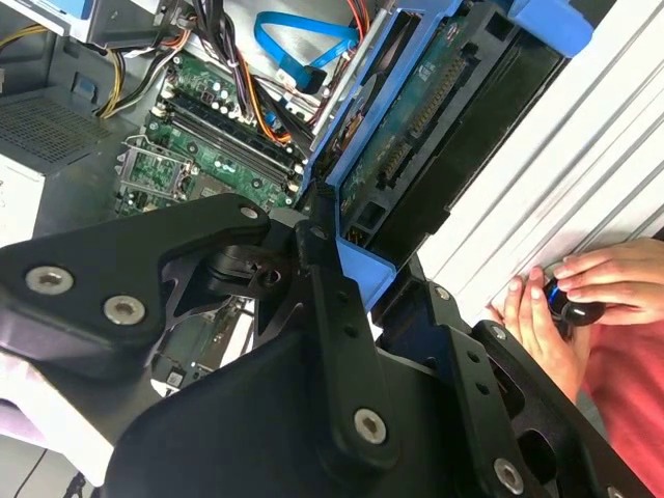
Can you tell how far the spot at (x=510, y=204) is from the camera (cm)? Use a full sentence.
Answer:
The spot at (x=510, y=204) sits 45.8 cm from the camera.
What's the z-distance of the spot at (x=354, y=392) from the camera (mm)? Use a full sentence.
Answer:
Relative to the camera, the spot at (x=354, y=392) sits at a depth of 69 mm.
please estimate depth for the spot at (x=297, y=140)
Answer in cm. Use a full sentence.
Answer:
The distance between the lens and the spot at (x=297, y=140) is 35.6 cm.
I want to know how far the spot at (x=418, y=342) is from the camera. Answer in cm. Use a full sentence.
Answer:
Relative to the camera, the spot at (x=418, y=342) sits at a depth of 11.3 cm.
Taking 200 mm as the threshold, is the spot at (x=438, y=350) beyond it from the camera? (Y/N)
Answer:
N
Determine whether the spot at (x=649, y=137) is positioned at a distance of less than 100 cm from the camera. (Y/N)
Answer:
Y
